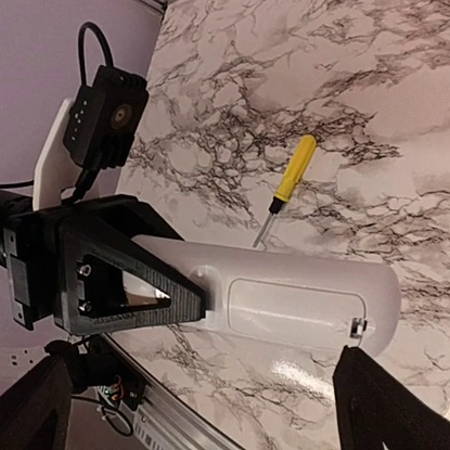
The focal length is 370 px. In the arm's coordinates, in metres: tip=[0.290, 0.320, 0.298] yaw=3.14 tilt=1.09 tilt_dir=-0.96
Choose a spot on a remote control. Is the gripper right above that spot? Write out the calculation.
Remote control: at (291, 298)
Spot straight below the gripper: (331, 347)
Offset right in the image ≈ -0.012 m
Offset up in the image ≈ 0.022 m
Image right, in the arm's axes = (cos(yaw), sin(yaw)) = (cos(3.14), sin(3.14)) = (-1.000, 0.002)
Image up, in the arm's axes = (-sin(yaw), cos(yaw)) = (-0.002, -1.000)
Move = offset right × image right + offset up × image up = -0.012 × (-1.000, 0.002) + 0.022 × (-0.002, -1.000) = (0.012, -0.022) m
Target = tip + move = (0.290, 0.320) + (0.012, -0.022) = (0.302, 0.298) m
Distance to move = √(0.012² + (-0.022)²) = 0.025 m
Lined up (within 0.02 m)? 0.025 ≥ 0.02, so no
